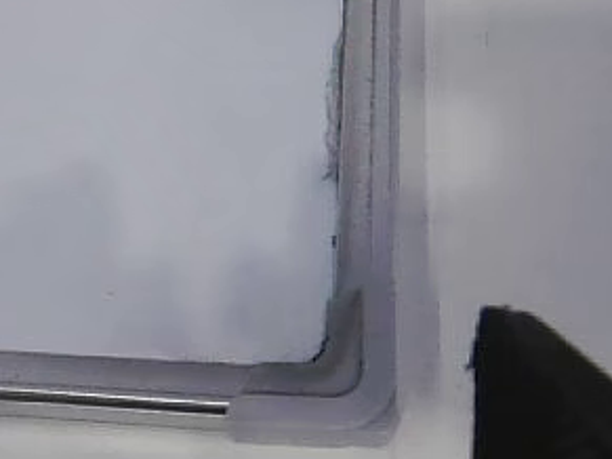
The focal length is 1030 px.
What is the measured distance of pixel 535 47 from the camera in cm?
36.7

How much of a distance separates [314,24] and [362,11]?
1.8cm

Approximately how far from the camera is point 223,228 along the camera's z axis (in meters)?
0.328

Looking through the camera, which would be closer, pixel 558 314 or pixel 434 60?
pixel 558 314

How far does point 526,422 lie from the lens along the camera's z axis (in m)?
0.106

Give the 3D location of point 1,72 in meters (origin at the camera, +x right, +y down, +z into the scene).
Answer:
(-0.109, -0.056, 0.360)

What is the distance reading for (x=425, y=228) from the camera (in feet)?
1.097

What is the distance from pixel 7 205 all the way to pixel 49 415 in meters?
0.074

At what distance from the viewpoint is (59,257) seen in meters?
0.324

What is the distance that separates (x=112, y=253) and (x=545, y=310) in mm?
134

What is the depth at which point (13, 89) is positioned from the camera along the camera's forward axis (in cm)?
35.6

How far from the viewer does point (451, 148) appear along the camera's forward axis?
347 millimetres

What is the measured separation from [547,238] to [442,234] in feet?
0.106

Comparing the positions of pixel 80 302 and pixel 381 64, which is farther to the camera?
pixel 381 64

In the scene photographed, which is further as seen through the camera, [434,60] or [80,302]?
[434,60]

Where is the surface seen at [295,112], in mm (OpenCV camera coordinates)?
(-4, -39, 348)

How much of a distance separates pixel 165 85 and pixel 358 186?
79 millimetres

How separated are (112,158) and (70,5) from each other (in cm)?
7.2

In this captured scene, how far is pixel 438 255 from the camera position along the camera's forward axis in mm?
330

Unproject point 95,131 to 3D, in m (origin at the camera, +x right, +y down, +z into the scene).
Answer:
(-0.072, -0.033, 0.347)

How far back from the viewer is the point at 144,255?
32.4cm
